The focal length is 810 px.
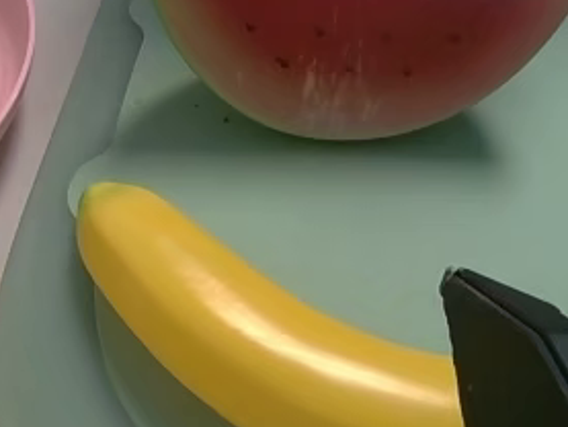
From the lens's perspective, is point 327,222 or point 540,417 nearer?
point 540,417

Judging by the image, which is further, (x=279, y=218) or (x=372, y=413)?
(x=279, y=218)

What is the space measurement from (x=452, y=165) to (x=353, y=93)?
1.71 inches

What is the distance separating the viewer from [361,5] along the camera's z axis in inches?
10.08

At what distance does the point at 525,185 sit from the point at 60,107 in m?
0.165

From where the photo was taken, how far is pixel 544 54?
1.061 feet

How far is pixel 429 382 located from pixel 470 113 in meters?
0.128

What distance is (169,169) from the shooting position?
0.278 m

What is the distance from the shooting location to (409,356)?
20.9 centimetres

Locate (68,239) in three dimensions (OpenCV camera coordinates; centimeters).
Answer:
(-7.0, 0.8, 25.7)

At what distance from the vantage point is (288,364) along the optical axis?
0.656ft

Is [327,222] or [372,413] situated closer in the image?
[372,413]

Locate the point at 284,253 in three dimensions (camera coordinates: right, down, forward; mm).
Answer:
(-1, 13, 260)

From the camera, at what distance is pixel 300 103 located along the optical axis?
10.73 inches

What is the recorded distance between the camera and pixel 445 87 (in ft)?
0.885

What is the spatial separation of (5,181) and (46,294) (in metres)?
0.053

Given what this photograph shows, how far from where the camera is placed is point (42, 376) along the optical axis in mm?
227

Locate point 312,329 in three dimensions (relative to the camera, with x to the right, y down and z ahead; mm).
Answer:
(7, 29, 208)

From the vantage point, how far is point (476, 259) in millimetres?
263

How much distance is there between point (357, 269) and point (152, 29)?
136 millimetres

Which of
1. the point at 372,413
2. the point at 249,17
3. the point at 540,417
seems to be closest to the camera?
the point at 540,417

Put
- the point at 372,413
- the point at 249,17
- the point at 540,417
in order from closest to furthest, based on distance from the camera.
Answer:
1. the point at 540,417
2. the point at 372,413
3. the point at 249,17
